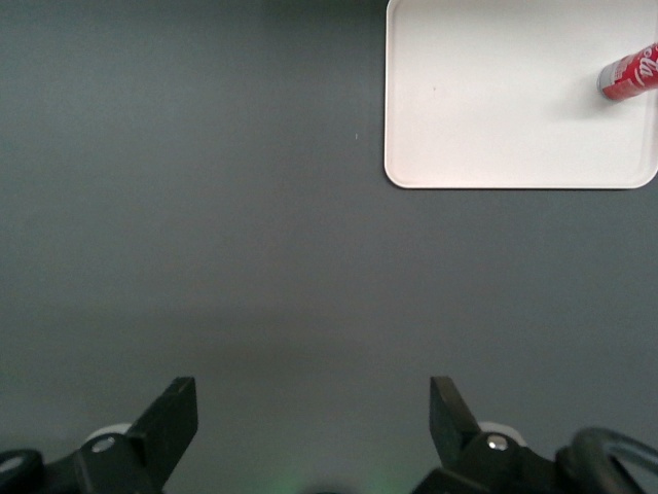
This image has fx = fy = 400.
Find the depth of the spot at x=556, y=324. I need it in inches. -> About 22.9 in.
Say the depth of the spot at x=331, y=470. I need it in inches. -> Estimated at 24.9 in.
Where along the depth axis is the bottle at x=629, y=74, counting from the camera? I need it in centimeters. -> The depth is 47.0 cm.
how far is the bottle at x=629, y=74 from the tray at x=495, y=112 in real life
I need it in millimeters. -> Roughly 152 mm in a straight line.
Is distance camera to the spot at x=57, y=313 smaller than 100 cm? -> Yes.
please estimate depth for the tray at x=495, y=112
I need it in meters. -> It's roughly 0.534 m from the lens.
